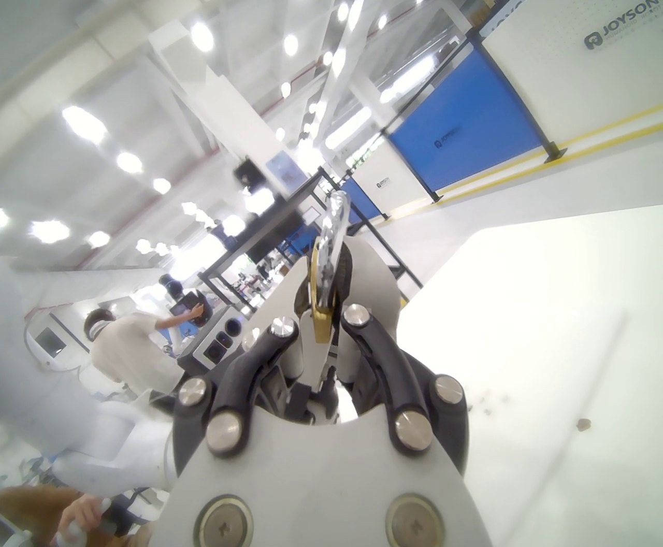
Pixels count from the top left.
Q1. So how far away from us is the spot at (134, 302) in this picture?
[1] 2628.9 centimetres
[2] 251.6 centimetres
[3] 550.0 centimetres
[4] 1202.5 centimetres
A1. 3

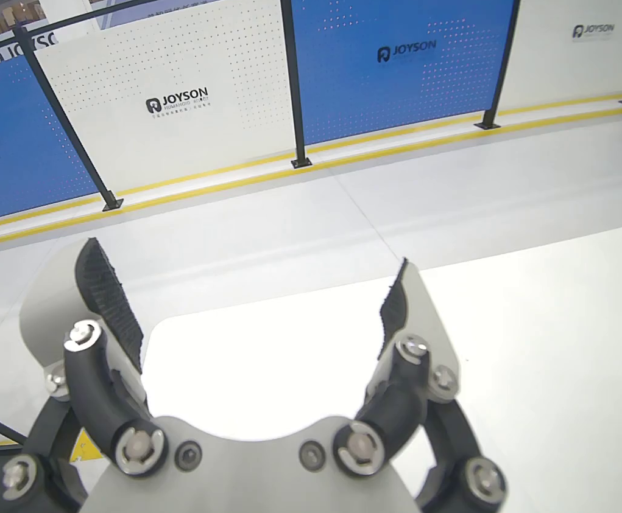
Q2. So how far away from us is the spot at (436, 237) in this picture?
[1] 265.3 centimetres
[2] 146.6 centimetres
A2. 2

